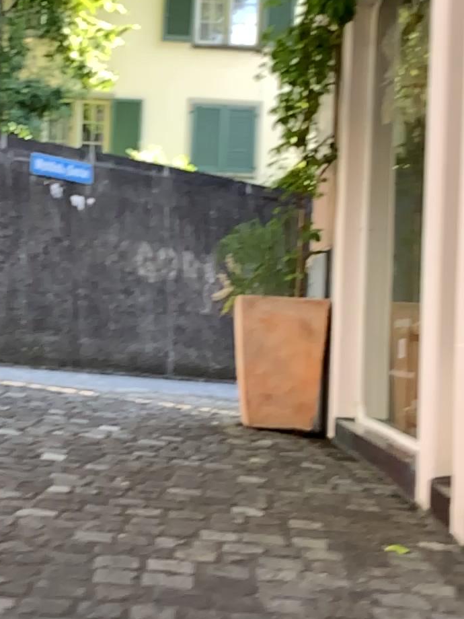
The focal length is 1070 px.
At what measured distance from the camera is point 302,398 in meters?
5.04

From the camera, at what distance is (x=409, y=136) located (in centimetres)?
497

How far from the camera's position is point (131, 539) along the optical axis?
2349 millimetres

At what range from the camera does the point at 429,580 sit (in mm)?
2206

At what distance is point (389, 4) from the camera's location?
4.79 m

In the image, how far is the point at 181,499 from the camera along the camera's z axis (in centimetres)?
284

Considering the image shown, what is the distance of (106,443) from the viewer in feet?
12.1

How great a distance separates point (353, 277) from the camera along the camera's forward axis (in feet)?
16.4
